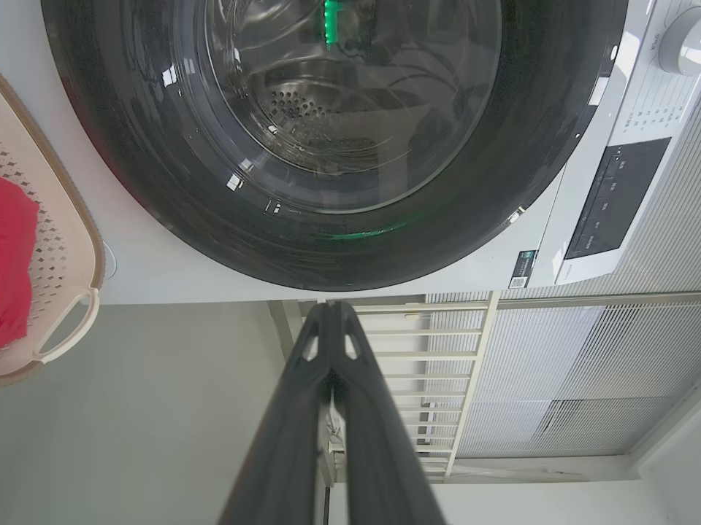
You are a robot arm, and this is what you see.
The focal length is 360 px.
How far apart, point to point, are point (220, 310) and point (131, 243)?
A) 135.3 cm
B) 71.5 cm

B

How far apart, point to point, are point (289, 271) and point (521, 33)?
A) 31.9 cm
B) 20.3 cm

A

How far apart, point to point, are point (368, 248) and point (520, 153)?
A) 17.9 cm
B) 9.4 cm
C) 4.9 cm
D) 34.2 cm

A

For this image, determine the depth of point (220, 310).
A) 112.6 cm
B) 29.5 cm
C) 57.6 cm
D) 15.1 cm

A

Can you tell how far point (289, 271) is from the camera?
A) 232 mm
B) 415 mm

B

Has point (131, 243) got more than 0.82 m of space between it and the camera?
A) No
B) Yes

A

